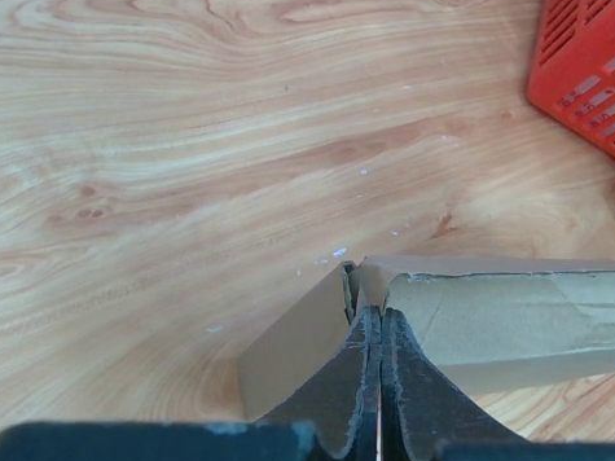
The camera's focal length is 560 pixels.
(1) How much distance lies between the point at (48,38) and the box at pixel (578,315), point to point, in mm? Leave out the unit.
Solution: 271
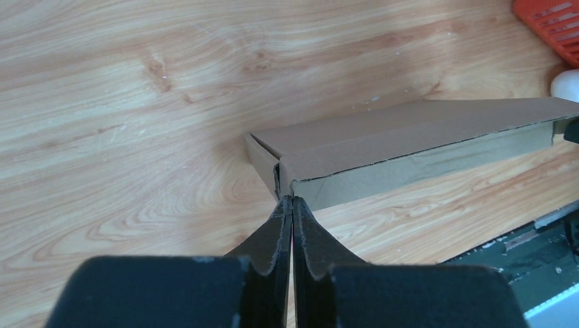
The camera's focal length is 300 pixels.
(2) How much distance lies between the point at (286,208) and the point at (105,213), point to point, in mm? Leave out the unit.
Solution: 210
